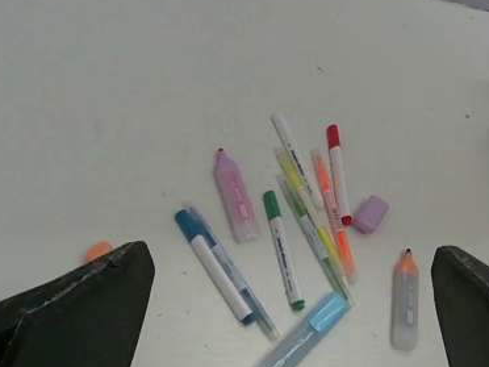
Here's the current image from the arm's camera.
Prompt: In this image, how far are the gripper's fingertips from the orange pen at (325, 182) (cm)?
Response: 40.9 cm

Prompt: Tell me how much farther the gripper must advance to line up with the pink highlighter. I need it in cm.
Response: 25.5 cm

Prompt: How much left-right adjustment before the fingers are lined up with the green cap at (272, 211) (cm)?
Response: Left by 3.2 cm

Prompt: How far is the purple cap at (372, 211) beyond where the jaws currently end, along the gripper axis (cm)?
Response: 25.0 cm

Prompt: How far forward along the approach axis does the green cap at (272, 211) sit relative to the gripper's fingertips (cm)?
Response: 23.4 cm

